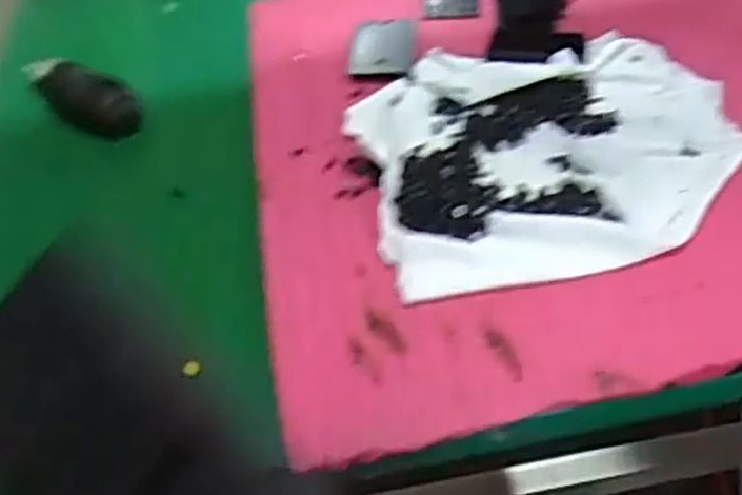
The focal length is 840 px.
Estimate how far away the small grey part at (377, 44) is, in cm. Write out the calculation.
Edges: (349, 48), (416, 48)
Real span ≈ 3.9 cm
Apparent span = 416 - 349 = 67 px
Depth = focal length × real span / apparent span = 840 × 3.9 / 67 = 48.9 cm
